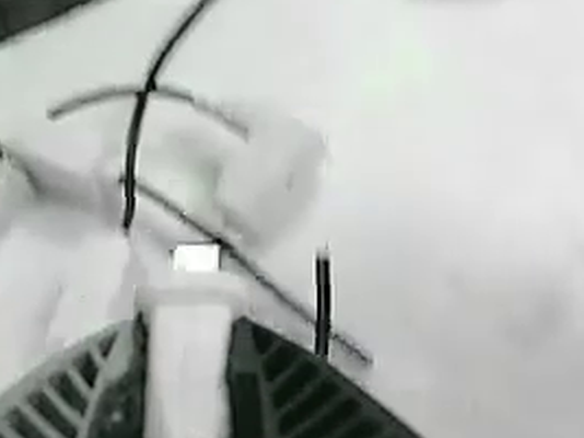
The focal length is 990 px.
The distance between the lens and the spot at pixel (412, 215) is 0.381 m.
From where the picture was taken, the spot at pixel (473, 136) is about 0.399 m away.
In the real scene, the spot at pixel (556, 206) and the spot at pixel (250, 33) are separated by 0.168 m, point to point.
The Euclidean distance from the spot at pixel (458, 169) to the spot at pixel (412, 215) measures 0.028 m.
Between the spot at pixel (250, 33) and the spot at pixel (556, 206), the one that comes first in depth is the spot at pixel (556, 206).
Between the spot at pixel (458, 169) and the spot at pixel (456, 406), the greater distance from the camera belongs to the spot at pixel (458, 169).
